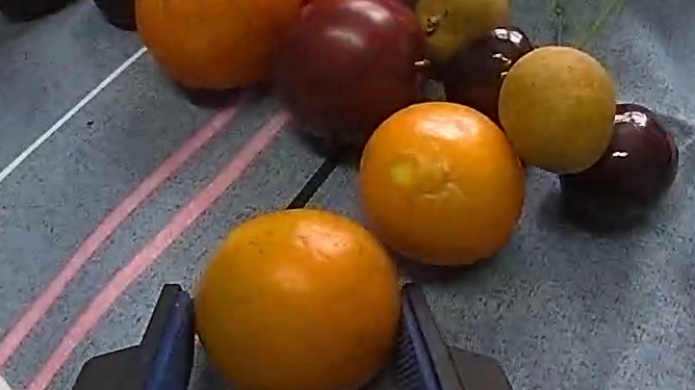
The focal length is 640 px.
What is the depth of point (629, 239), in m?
0.137
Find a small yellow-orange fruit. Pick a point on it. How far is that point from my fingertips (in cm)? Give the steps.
Where the fingertips would meet: pixel (299, 317), depth ≈ 12.9 cm
Small yellow-orange fruit: pixel (295, 306), depth ≈ 10.7 cm
Forward = object depth - fingertip depth = 10.7 - 12.9 = -2.2 cm
Right of the fingertips ≈ -0.1 cm
Down from the fingertips ≈ -0.8 cm
Straight-line distance = √(forward² + right² + down²) = √((-2.2)² + (-0.1)² + (-0.8)²) = 2.3 cm
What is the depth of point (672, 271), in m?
0.129
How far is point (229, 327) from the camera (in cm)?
11.0
